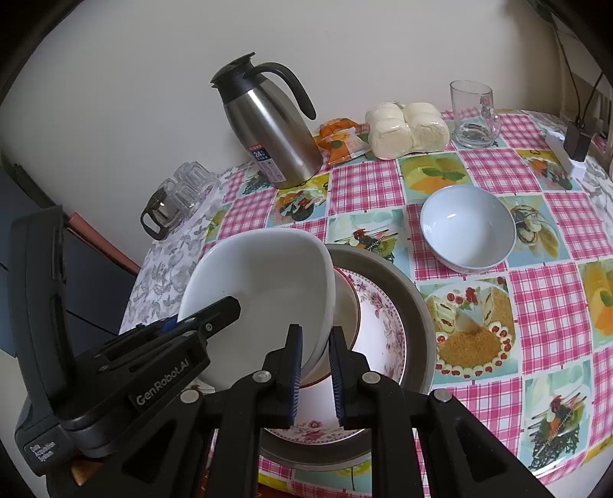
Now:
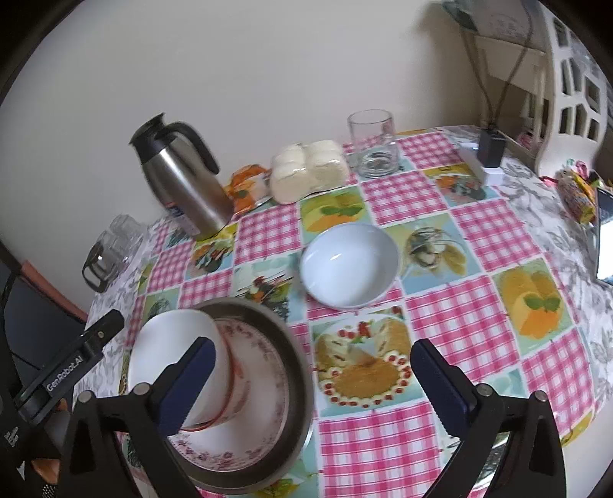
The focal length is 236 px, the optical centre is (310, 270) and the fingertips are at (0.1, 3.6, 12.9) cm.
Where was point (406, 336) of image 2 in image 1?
[509, 308]
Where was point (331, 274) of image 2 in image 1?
[444, 233]
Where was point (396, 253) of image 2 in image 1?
[512, 222]
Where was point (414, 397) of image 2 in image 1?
[511, 371]
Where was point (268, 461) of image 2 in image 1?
[370, 433]
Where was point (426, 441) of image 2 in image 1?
[513, 419]
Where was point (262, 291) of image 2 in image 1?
[363, 244]
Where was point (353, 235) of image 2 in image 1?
[468, 198]
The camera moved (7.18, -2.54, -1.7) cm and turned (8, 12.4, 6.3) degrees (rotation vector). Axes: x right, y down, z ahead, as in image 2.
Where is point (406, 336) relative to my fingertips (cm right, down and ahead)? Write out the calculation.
Match in image 1: (509, 308)
Lens distortion: too large to triangulate
Estimated depth: about 24.5 cm
Right of the camera: about 10.9 cm
Down from the camera: about 7.6 cm
From the fingertips = (right, down, depth) - fingertips = (10.9, 7.6, 24.5) - (0.1, 3.6, 12.9) = (10.8, 4.0, 11.6) cm
Between the fingers? no
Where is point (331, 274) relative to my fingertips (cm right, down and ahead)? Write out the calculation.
Match in image 1: (444, 233)
Lens distortion: too large to triangulate
Estimated depth: about 29.6 cm
Right of the camera = (x - centre x) * depth / focal length = (331 - 310) * 29.6 / 236 = 2.6 cm
Down from the camera = (y - centre y) * depth / focal length = (274 - 270) * 29.6 / 236 = 0.5 cm
From the fingertips = (right, down, depth) - fingertips = (2.6, 0.5, 29.6) - (0.1, 3.6, 12.9) = (2.5, -3.1, 16.7) cm
Between the fingers? no
